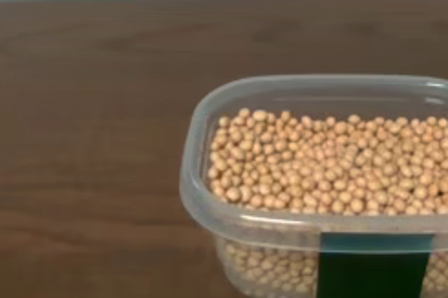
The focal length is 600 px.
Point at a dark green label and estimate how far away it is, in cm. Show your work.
Location: (373, 276)
Edges: (319, 278), (423, 278)
Size in the image = 423 - 319 = 104 px
Physical size ~ 4.6 cm
Distance from the camera = focal length * physical size / size in the image = 600 * 4.6 / 104 = 26.5 cm
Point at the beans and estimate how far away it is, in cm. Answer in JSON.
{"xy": [348, 163], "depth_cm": 29.6}
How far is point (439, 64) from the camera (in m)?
0.485
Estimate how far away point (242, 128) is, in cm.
31.5
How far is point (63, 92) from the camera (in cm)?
46.7
